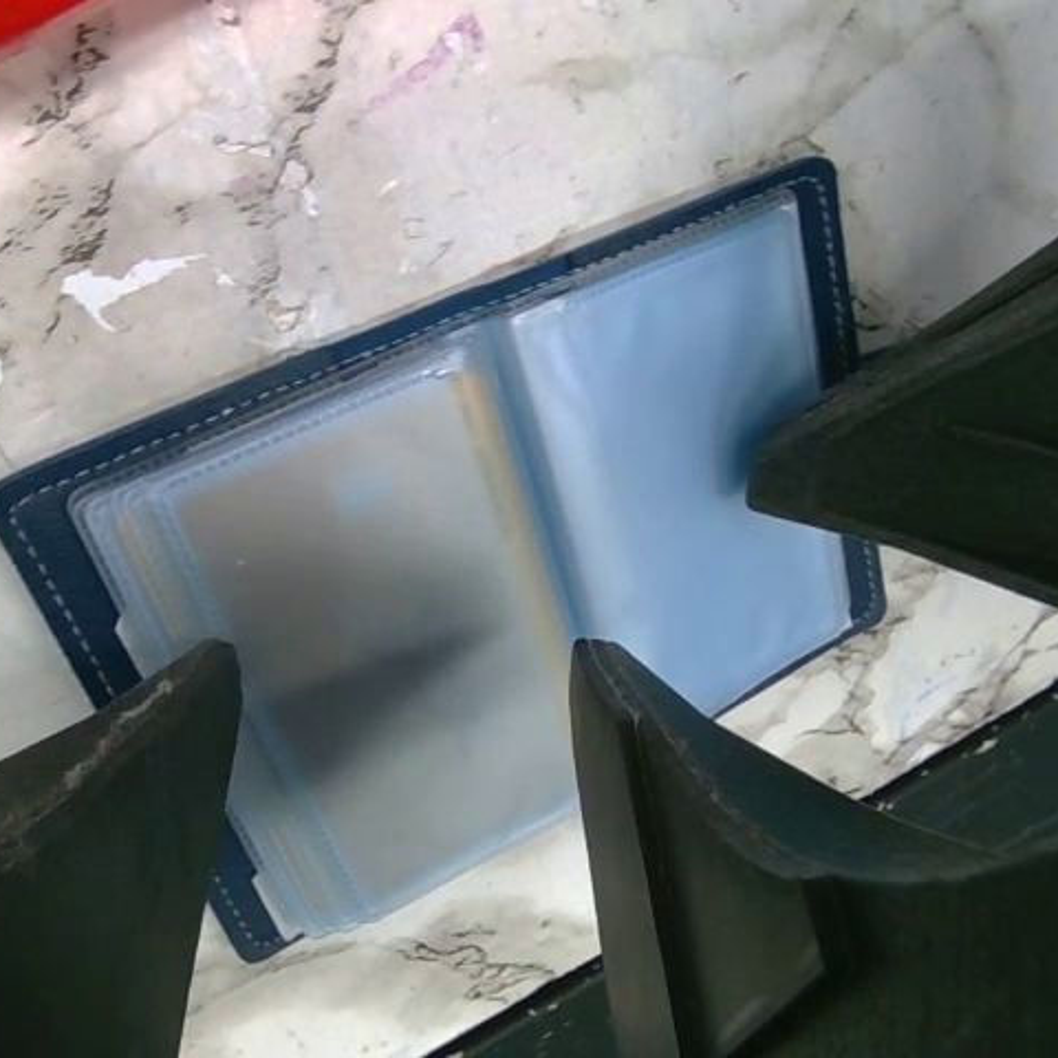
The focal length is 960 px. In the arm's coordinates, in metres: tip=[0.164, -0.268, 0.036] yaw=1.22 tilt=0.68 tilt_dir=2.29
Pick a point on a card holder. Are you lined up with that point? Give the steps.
Card holder: pixel (441, 501)
Where the gripper would land if it went straight down: (369, 616)
Offset right in the picture ~ 0.013 m
Offset up in the picture ~ 0.020 m
Picture right, in the arm's axes = (cos(yaw), sin(yaw)) = (cos(1.22), sin(1.22)) = (0.344, 0.939)
Picture up, in the arm's axes = (-sin(yaw), cos(yaw)) = (-0.939, 0.344)
Move = offset right * picture right + offset up * picture up = 0.013 * (0.344, 0.939) + 0.020 * (-0.939, 0.344) = (-0.014, 0.019) m
Target = tip + move = (0.164, -0.268) + (-0.014, 0.019) = (0.150, -0.249) m
Distance to move = sqrt((-0.014)**2 + 0.019**2) = 0.024 m
Lined up (within 0.02 m)? 0.024 >= 0.02, so no
